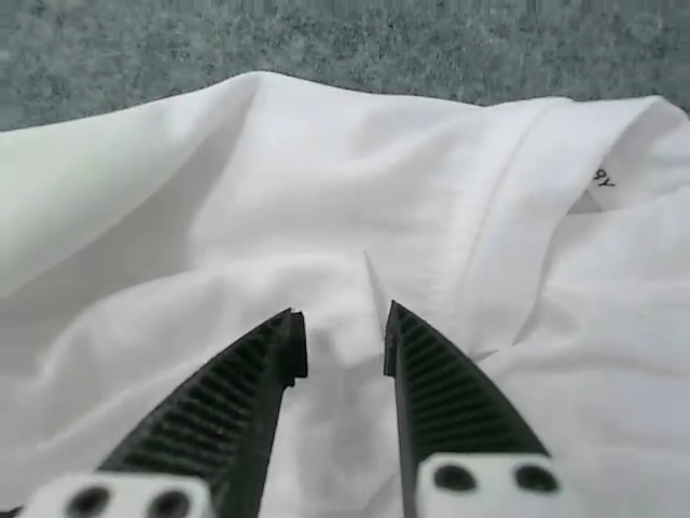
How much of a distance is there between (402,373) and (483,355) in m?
0.043

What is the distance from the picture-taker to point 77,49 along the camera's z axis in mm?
166

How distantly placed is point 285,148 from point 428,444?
0.097 m

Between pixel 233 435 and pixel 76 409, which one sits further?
pixel 76 409

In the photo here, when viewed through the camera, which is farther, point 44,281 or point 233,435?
point 44,281

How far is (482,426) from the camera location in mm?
88

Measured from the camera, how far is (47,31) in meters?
0.168

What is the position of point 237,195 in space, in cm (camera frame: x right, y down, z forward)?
(-3.1, -1.8, 15.1)

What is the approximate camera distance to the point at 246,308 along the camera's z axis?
149 millimetres

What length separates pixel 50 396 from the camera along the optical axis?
0.154 m

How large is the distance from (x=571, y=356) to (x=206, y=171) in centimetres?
12.1

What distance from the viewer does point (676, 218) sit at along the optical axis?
0.451ft

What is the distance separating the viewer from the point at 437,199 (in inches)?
5.63

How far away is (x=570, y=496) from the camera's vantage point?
2.80 inches

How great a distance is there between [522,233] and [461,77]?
0.051 meters

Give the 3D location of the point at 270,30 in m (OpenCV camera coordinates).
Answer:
(-0.022, -0.071, 0.156)

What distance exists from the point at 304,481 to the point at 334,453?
1.2cm

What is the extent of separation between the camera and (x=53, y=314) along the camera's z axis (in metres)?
0.156

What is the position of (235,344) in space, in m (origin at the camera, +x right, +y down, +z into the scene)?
(-0.025, 0.022, 0.117)

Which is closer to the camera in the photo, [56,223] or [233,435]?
[233,435]

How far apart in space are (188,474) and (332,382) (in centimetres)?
6.7
